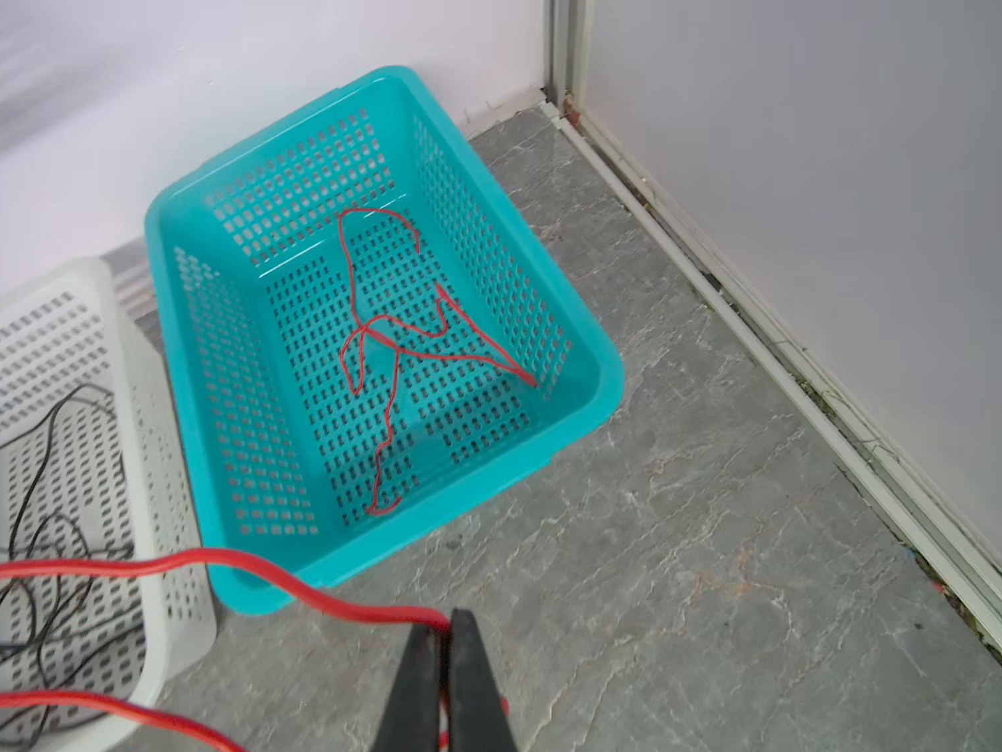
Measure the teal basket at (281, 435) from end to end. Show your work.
True size ~ 26.0 cm
Endpoints: (180, 426), (527, 227)
Apparent size = sqrt((527 - 180)**2 + (426 - 227)**2) = 400 px
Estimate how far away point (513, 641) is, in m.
0.305
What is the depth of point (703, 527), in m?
0.306
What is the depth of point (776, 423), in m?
0.320
